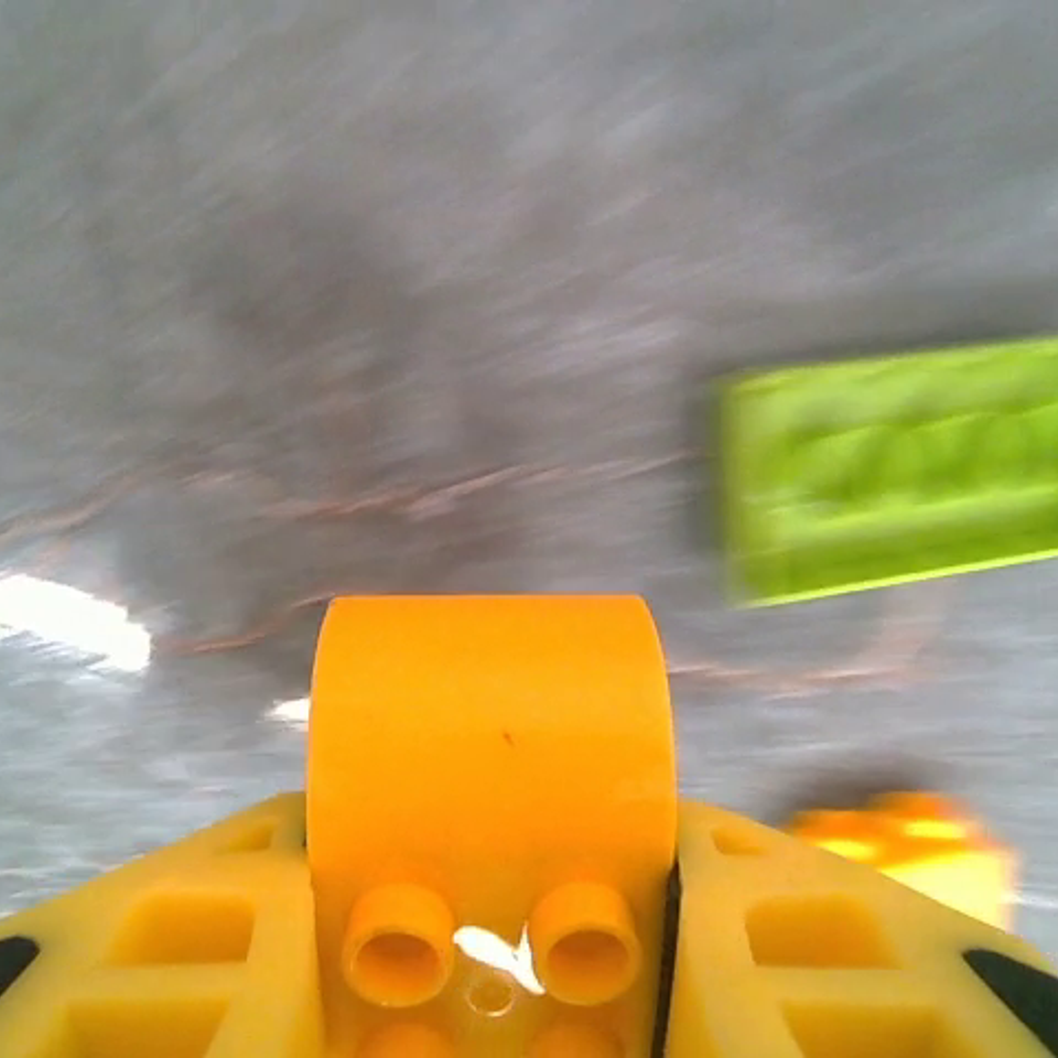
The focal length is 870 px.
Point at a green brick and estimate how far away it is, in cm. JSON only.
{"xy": [878, 472], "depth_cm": 12.2}
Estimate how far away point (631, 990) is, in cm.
6.0
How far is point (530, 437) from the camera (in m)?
0.122
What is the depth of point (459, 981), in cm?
7.3
